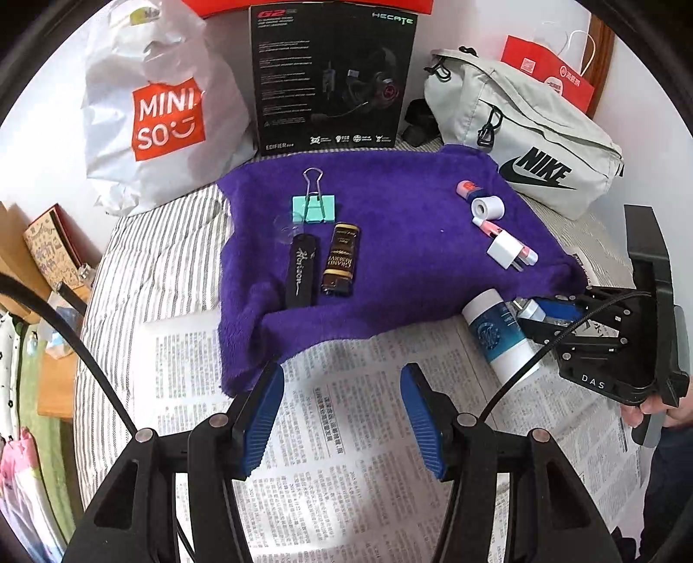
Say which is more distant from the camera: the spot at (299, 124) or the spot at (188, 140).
the spot at (299, 124)

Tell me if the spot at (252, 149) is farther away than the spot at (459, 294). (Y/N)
Y

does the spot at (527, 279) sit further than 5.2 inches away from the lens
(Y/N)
Y

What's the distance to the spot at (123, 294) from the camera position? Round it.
approx. 8 inches

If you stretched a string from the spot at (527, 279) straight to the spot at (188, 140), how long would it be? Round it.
approx. 14 inches

